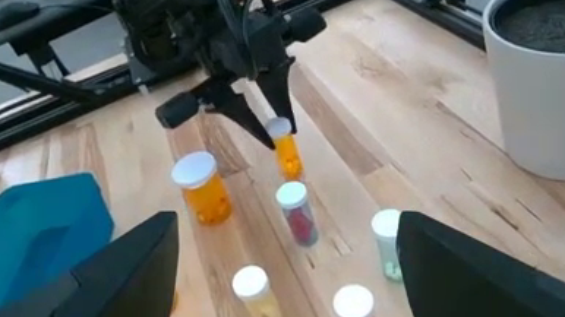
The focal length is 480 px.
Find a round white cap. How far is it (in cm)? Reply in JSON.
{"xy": [249, 282], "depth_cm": 35.2}
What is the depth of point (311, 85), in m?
0.644
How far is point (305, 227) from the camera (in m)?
0.425
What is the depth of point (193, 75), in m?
0.771
